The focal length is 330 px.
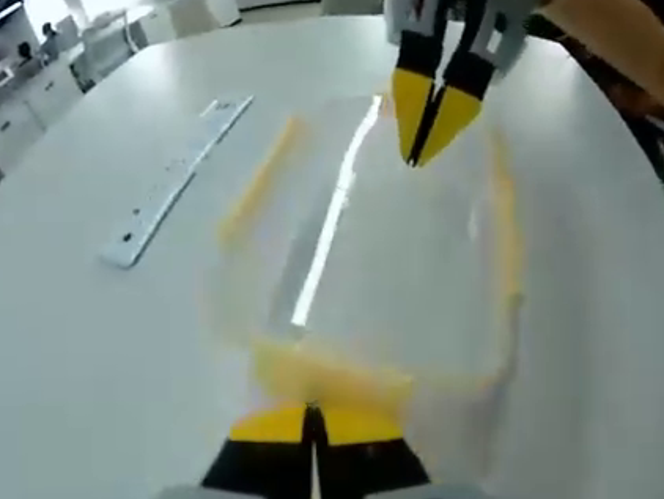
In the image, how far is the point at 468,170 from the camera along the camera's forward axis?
279mm

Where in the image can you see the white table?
(35, 395)

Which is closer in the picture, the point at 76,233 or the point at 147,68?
the point at 76,233

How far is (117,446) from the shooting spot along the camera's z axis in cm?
16.0

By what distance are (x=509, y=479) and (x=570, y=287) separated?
0.14 meters

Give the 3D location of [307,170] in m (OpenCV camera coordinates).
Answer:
(-0.022, -0.072, 0.298)

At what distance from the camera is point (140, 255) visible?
26.0cm

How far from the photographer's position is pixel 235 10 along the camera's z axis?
3567 millimetres

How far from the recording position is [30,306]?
0.24 meters

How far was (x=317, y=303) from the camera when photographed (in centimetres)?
21.6

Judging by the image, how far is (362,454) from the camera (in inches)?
2.92

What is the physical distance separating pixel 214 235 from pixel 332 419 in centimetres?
20.4

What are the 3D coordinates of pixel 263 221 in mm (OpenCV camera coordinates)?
(-56, -23, 266)

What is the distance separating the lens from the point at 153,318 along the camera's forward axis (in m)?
0.22

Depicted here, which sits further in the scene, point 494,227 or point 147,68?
point 147,68

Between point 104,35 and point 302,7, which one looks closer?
point 104,35

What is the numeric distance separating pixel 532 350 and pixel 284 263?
183 mm

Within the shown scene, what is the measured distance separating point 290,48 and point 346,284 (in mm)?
500
